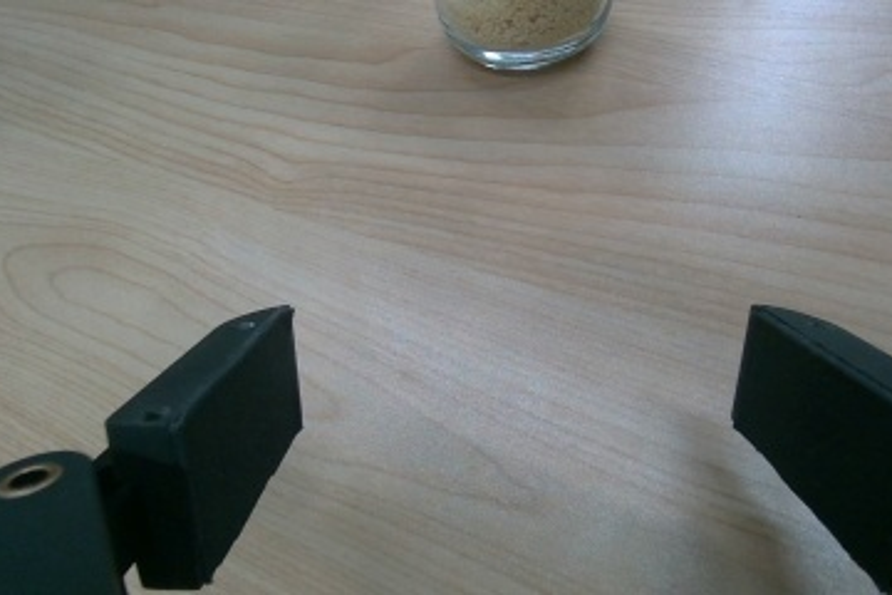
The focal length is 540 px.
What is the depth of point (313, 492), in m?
0.115
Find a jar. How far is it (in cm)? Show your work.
Position in the image: (514, 33)
Endpoints: (449, 34), (598, 34)
Size in pixels = 598 - 449 = 149 px
True size: about 4.9 cm
Distance = focal length * true size / size in pixels = 540 * 4.9 / 149 = 17.8 cm
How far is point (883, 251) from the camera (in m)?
0.130
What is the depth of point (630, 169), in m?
0.154
